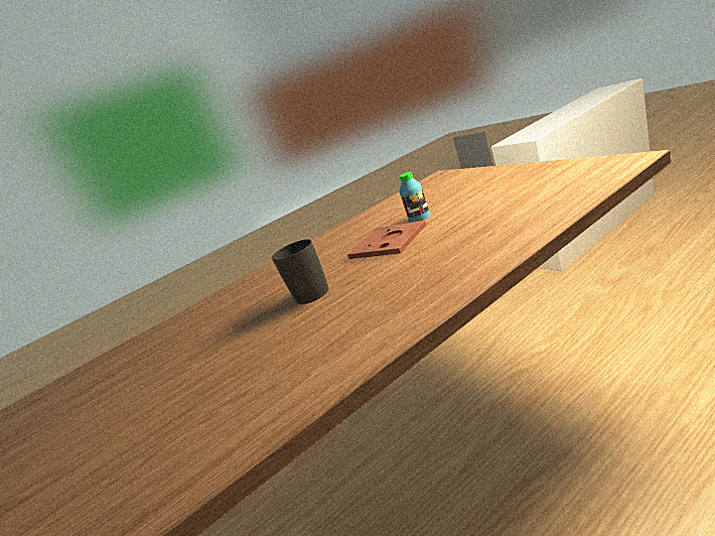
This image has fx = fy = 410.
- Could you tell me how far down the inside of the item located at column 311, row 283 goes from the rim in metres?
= 0.100
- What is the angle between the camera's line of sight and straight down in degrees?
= 69
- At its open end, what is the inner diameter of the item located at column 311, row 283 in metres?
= 0.080
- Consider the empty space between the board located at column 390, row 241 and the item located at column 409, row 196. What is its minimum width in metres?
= 0.027
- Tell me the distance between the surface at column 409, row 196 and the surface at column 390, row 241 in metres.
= 0.141
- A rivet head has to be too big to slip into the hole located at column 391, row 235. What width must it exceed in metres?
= 0.053
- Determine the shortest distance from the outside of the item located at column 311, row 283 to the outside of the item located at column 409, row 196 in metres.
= 0.290
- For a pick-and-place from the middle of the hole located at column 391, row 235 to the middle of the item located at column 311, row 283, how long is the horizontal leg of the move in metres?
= 0.239
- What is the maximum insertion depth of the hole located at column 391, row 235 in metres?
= 0.007
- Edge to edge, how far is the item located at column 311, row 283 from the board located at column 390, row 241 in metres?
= 0.113
